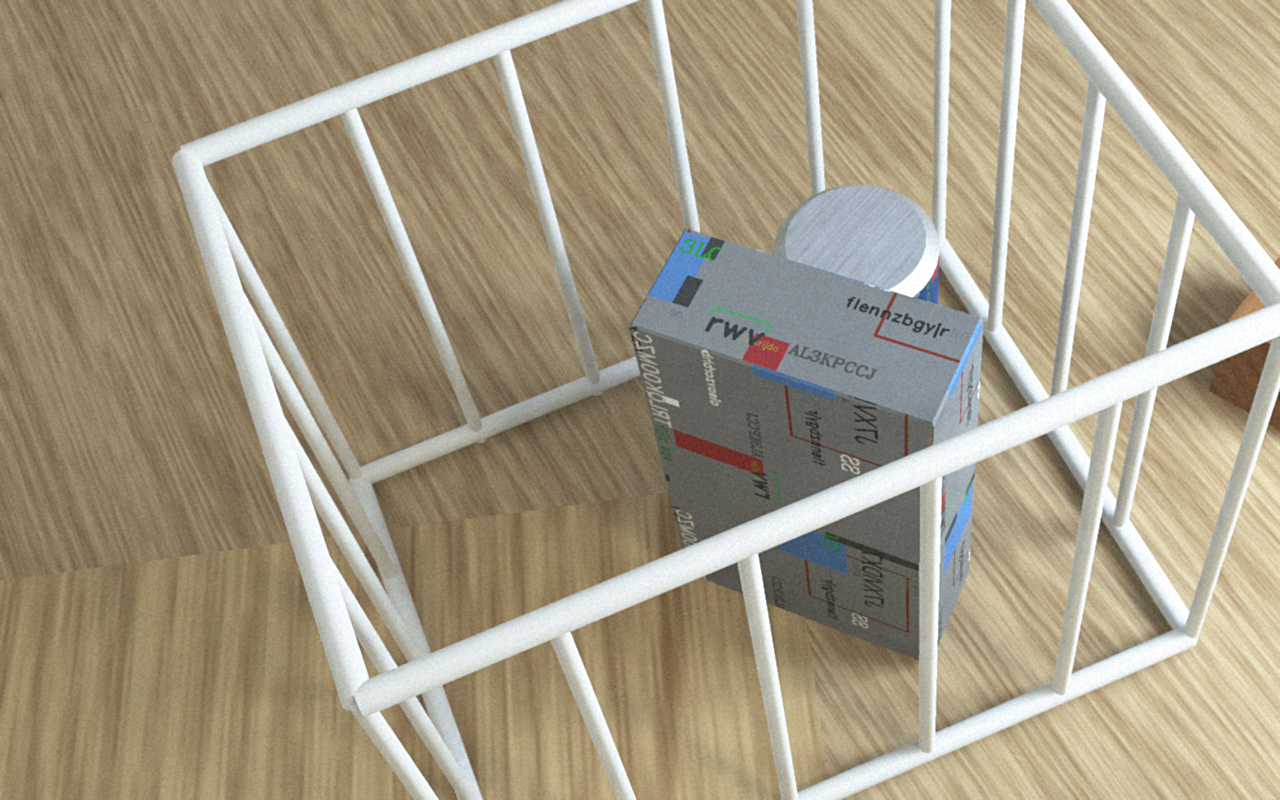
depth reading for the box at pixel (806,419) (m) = 0.504
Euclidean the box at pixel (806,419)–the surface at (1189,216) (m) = 0.121
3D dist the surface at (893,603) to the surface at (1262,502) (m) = 0.152
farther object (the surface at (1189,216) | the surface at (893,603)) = surface at (893,603)
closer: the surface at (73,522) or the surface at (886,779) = surface at (886,779)
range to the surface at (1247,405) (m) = 0.645
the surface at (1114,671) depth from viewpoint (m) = 0.590
